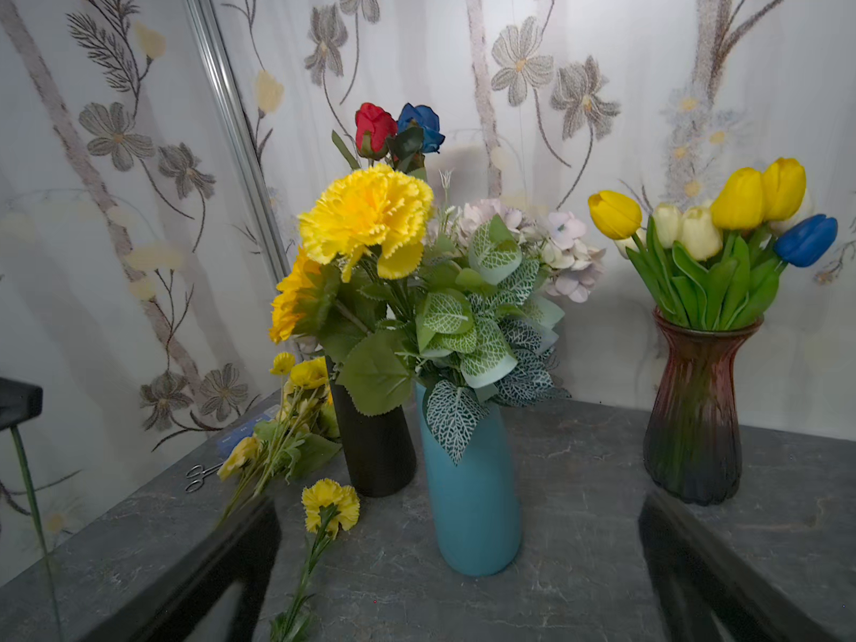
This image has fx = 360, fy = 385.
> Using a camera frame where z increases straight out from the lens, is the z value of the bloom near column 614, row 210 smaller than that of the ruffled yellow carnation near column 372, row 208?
no
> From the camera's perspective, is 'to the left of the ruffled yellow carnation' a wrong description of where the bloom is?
yes
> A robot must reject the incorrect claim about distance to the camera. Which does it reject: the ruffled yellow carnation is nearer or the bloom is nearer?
the bloom is nearer
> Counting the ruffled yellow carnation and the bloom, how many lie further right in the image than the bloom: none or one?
none
